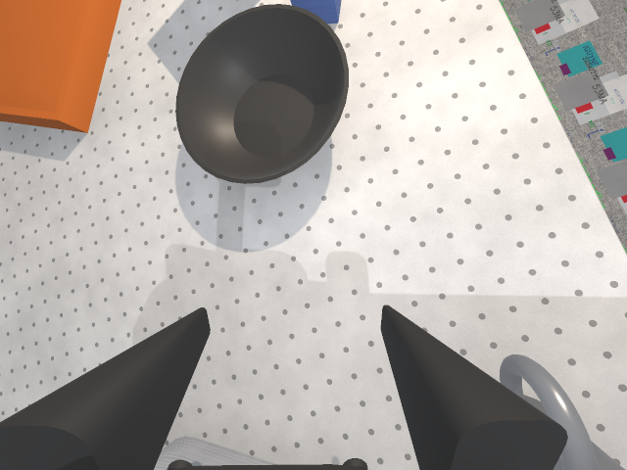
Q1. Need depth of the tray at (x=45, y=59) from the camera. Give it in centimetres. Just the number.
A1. 28.6

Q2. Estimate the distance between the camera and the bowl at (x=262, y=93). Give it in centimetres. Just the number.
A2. 21.7

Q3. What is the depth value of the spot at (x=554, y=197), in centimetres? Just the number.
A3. 16.5

